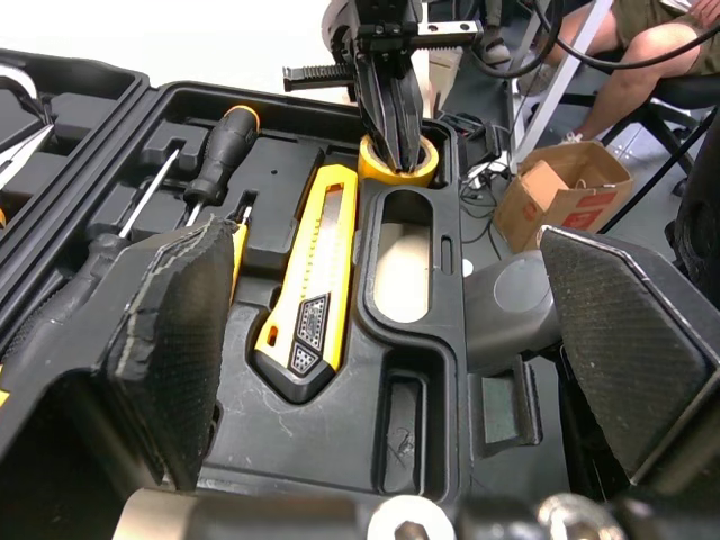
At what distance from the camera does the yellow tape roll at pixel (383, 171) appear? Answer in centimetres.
~24.6 centimetres
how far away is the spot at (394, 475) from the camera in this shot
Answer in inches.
~6.6 inches
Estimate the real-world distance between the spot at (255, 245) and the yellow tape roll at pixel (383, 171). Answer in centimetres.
~8.3 centimetres
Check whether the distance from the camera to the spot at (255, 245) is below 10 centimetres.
no
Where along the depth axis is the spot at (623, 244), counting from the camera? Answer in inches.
~3.1 inches
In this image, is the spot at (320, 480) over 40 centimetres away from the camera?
no
